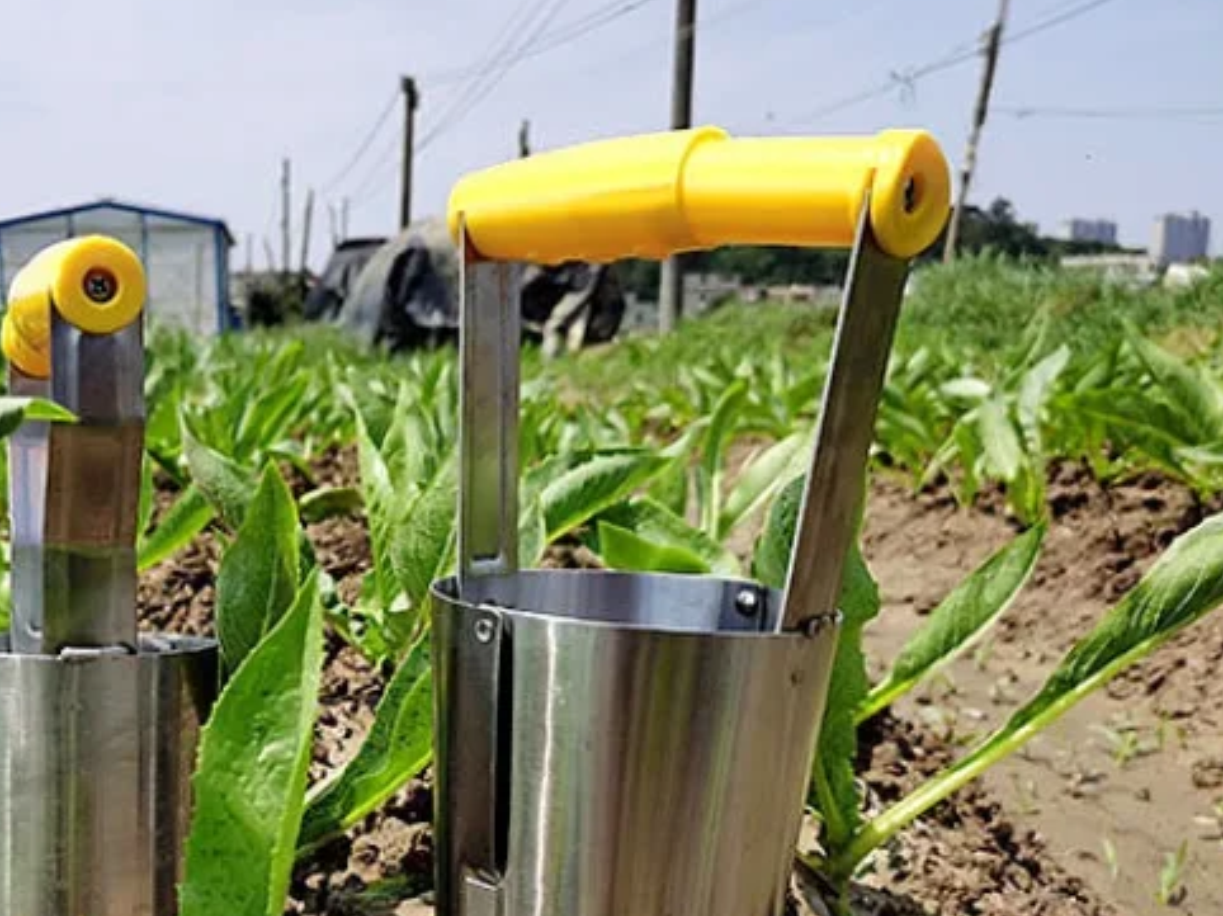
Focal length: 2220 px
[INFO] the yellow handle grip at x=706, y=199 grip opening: 2.6cm
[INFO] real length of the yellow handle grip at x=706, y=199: 11.2cm
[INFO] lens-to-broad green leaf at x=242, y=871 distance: 46.2cm
